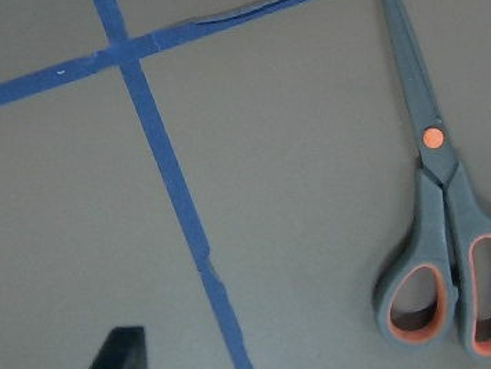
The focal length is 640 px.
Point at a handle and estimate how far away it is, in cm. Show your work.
Pixel: (426, 253)
Opposite edges: (399, 344), (445, 216)
Size in the image = √((445 − 399)² + (344 − 216)²) = 136 px
Physical size ≈ 7.3 cm
Distance = focal length × physical size ÷ size in the image = 640 × 7.3 ÷ 136 = 34.4 cm
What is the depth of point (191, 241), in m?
0.323
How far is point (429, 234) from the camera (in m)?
0.320
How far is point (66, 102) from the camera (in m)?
0.306
